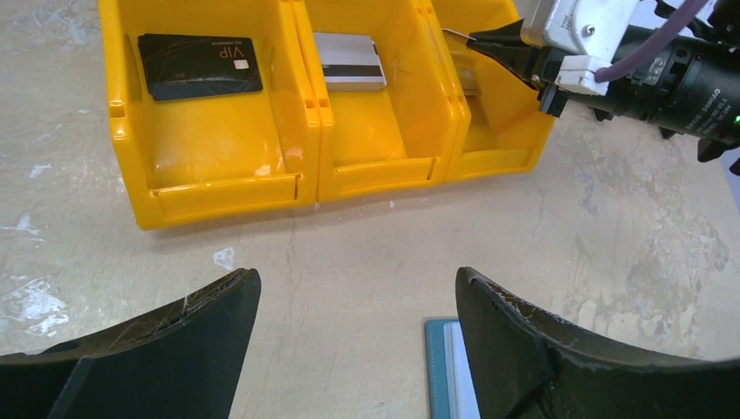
| longest side of the black card at [196, 65] | 8.7 cm |
